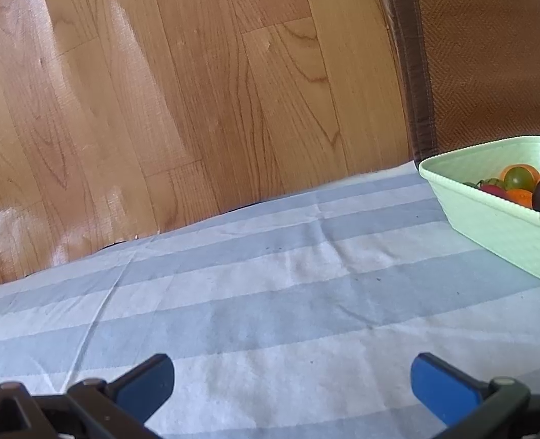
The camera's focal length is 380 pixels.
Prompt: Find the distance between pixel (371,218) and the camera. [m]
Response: I'd say 0.348 m.

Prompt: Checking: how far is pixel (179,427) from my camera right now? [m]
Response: It's 0.172 m away.

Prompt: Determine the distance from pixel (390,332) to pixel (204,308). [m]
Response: Roughly 0.140 m.

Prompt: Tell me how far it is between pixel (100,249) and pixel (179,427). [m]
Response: That's roughly 0.397 m.

